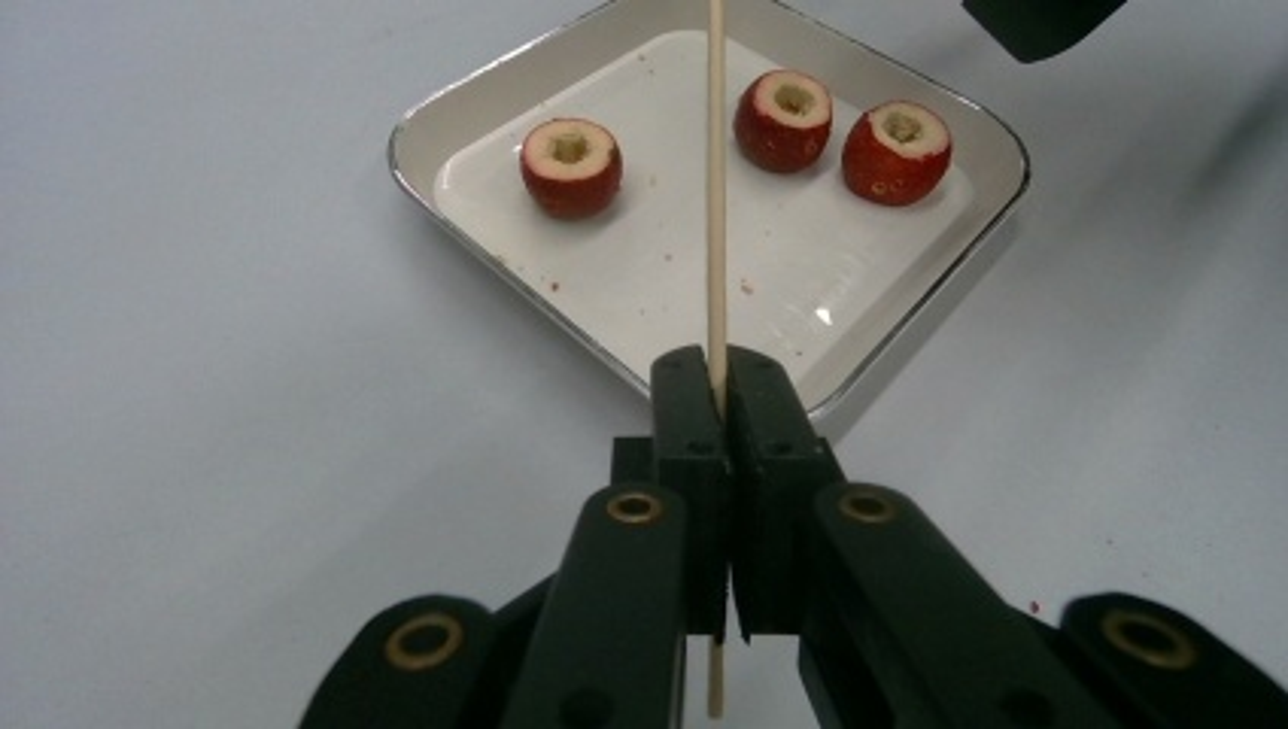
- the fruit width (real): 1.1 in
